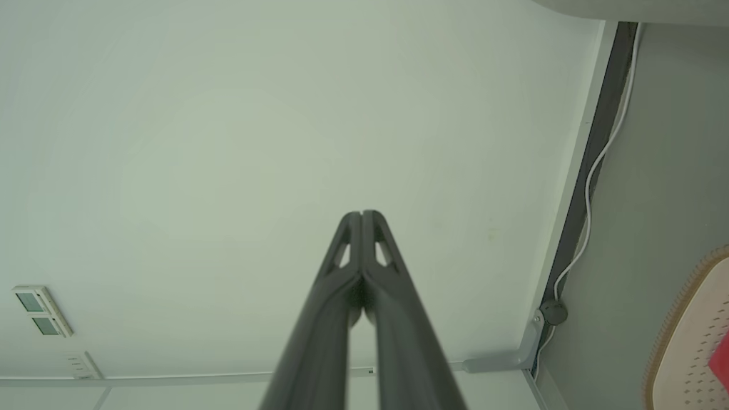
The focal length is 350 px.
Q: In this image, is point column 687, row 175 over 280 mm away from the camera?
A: Yep
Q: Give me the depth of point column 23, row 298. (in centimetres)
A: Roughly 72.4 cm from the viewpoint.
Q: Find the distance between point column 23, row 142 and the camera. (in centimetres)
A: Close to 54.8 cm.
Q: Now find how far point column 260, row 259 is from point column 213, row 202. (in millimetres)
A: Approximately 152 mm.
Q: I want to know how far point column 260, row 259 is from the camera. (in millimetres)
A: Estimated at 716 mm.
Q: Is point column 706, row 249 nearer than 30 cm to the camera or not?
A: Nope
